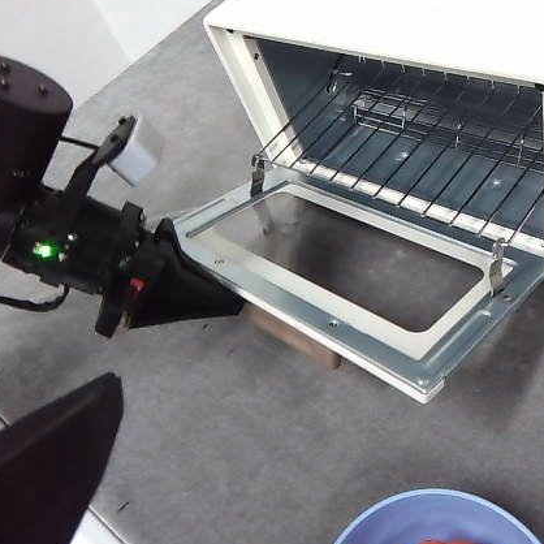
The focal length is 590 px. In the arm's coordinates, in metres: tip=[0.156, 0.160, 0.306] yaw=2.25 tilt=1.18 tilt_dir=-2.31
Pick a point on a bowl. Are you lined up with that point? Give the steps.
Bowl: at (432, 519)
Spot straight below the gripper: below the picture
Error right in the picture: about -0.026 m
Error up in the picture: about 0.066 m
Picture right, in the arm's axes = (cos(yaw), sin(yaw)) = (cos(2.25), sin(2.25)) = (-0.628, 0.778)
Picture up, in the arm's axes = (-sin(yaw), cos(yaw)) = (-0.778, -0.628)
Move = error right * picture right + error up * picture up = -0.026 * (-0.628, 0.778) + 0.066 * (-0.778, -0.628) = (-0.035, -0.062) m
Target = tip + move = (0.156, 0.160) + (-0.035, -0.062) = (0.121, 0.098) m
Length of the move = sqrt((-0.035)^2 + (-0.062)^2) = 0.071 m
Lined up (within 0.02 m)? 0.071 >= 0.02, so no
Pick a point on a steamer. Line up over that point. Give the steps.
Steamer: at (456, 3)
Spot straight below the gripper: below the picture
Error right in the picture: about 0.053 m
Error up in the picture: about 0.311 m
Picture right, in the arm's axes = (cos(yaw), sin(yaw)) = (cos(2.25), sin(2.25)) = (-0.628, 0.778)
Picture up, in the arm's axes = (-sin(yaw), cos(yaw)) = (-0.778, -0.628)
Move = error right * picture right + error up * picture up = 0.053 * (-0.628, 0.778) + 0.311 * (-0.778, -0.628) = (-0.275, -0.154) m
Target = tip + move = (0.156, 0.160) + (-0.275, -0.154) = (-0.119, 0.006) m
Length of the move = sqrt((-0.275)^2 + (-0.154)^2) = 0.315 m
Already lined up (within 0.02 m)? 0.315 >= 0.02, so no
